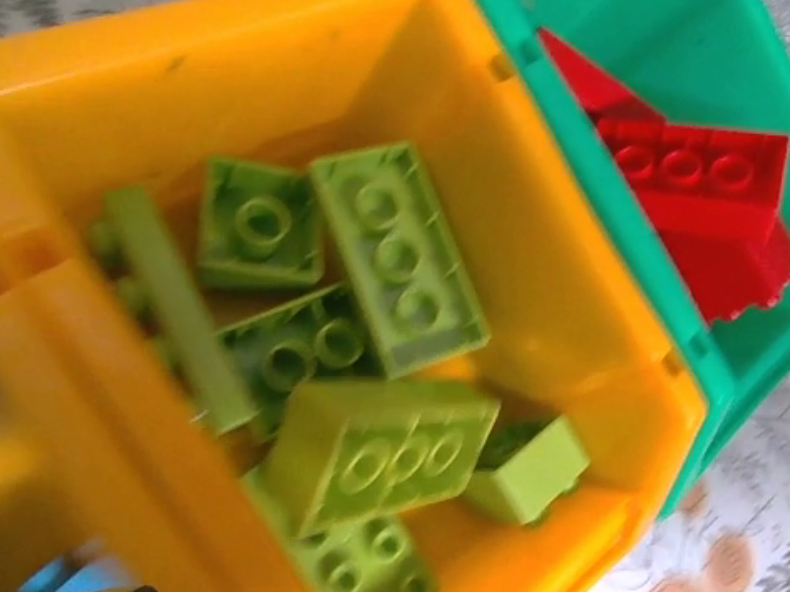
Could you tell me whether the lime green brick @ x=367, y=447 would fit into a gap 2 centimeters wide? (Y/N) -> N
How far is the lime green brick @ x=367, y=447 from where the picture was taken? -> It's roughly 15.7 centimeters from the lens.
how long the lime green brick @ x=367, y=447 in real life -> Around 6.5 centimeters, longest side.
